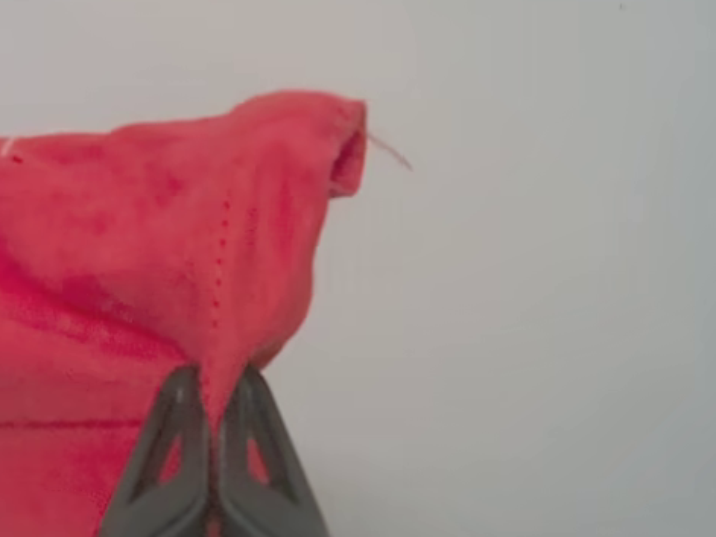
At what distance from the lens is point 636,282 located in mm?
438

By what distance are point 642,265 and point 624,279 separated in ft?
0.04

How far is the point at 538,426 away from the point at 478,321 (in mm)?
87

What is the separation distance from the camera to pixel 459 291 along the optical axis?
0.45 meters

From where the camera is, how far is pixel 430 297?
451 mm

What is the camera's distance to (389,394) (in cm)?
49.4

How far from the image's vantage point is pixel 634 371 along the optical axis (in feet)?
1.55

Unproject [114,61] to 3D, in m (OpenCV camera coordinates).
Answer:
(-0.126, -0.108, 0.375)

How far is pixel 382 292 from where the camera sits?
17.72 inches

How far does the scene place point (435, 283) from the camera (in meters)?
0.45

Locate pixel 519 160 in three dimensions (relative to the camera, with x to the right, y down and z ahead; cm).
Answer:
(7.8, -5.4, 39.7)

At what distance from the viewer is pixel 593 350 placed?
0.47 meters

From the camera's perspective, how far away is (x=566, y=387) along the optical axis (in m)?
0.48

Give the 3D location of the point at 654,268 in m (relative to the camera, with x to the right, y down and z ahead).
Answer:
(0.152, 0.000, 0.431)
